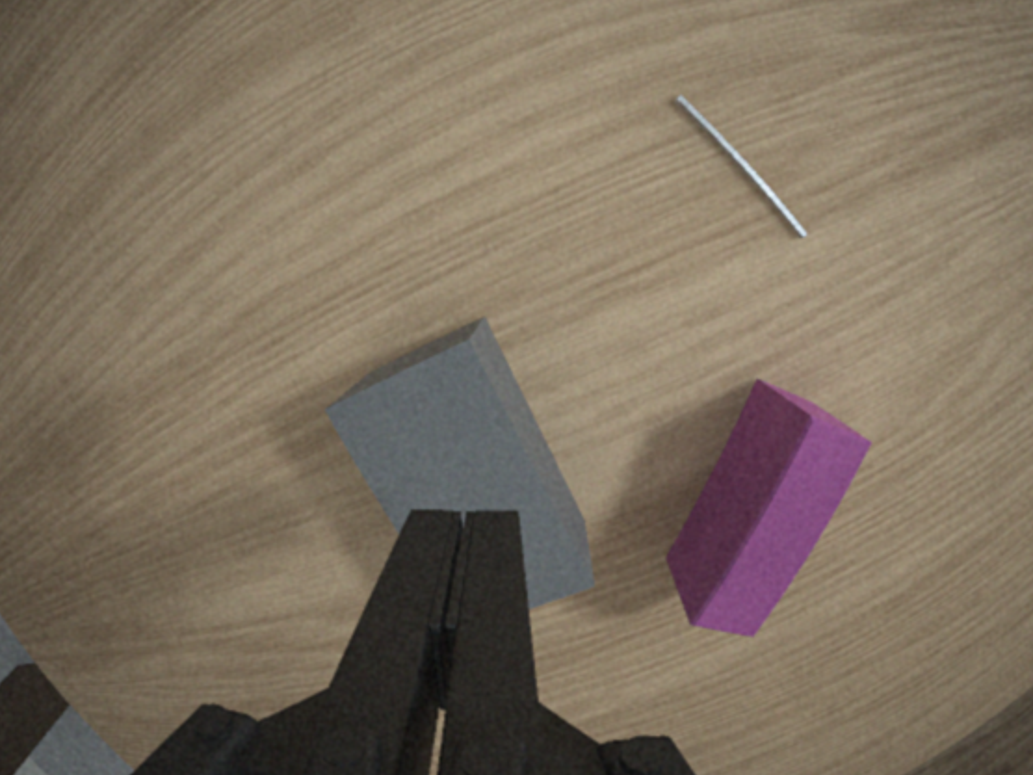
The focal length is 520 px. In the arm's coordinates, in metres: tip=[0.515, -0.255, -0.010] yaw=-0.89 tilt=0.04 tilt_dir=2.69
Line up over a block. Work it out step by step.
Block: pixel (465, 452)
Going straight down, the gripper lands at: (482, 475)
Error right in the picture: about -0.004 m
Error up in the picture: about 0.006 m
Picture right, in the arm's axes = (cos(yaw), sin(yaw)) = (cos(-0.89), sin(-0.89)) = (0.629, -0.777)
Picture up, in the arm's axes = (-sin(yaw), cos(yaw)) = (0.777, 0.629)
Move = error right * picture right + error up * picture up = -0.004 * (0.629, -0.777) + 0.006 * (0.777, 0.629) = (0.002, 0.007) m
Target = tip + move = (0.515, -0.255) + (0.002, 0.007) = (0.517, -0.248) m
Length of the move = sqrt(0.002^2 + 0.007^2) = 0.007 m
Lined up before moving (within 0.02 m)? 0.007 < 0.02, so yes
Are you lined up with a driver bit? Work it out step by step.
Driver bit: pixel (742, 166)
Going straight down, the gripper lands at: (482, 475)
Error right in the picture: about 0.076 m
Error up in the picture: about 0.085 m
Picture right, in the arm's axes = (cos(yaw), sin(yaw)) = (cos(-0.89), sin(-0.89)) = (0.629, -0.777)
Picture up, in the arm's axes = (-sin(yaw), cos(yaw)) = (0.777, 0.629)
Move = error right * picture right + error up * picture up = 0.076 * (0.629, -0.777) + 0.085 * (0.777, 0.629) = (0.114, -0.006) m
Target = tip + move = (0.515, -0.255) + (0.114, -0.006) = (0.629, -0.261) m
Length of the move = sqrt(0.114^2 + (-0.006)^2) = 0.114 m
Lined up (within 0.02 m)? 0.114 >= 0.02, so no
